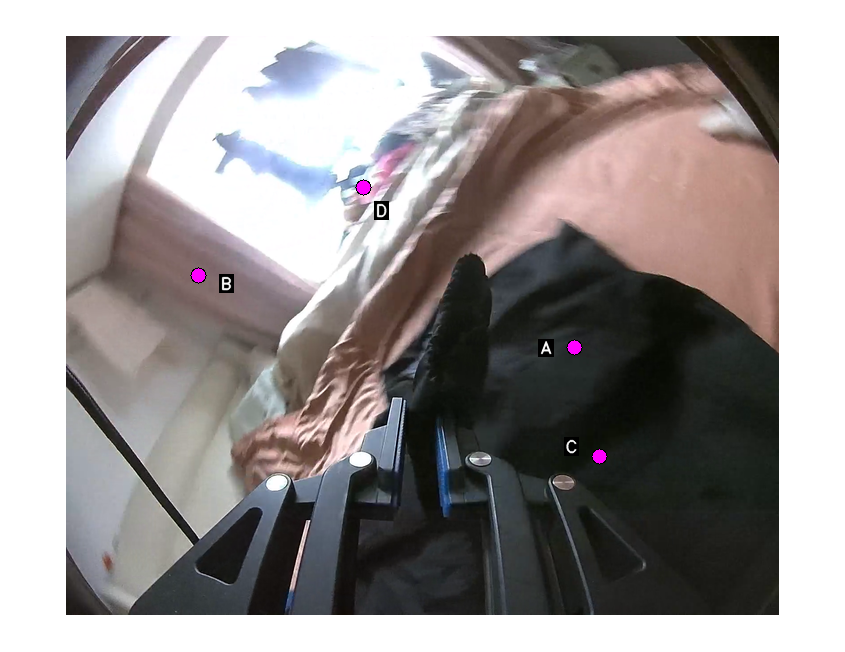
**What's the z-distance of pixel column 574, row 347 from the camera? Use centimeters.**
roughly 18 cm

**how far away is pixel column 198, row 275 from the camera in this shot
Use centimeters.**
roughly 125 cm

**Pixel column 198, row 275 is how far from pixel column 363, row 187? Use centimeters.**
roughly 117 cm

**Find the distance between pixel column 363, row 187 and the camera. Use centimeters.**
roughly 150 cm

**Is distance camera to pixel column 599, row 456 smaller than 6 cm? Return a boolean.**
false

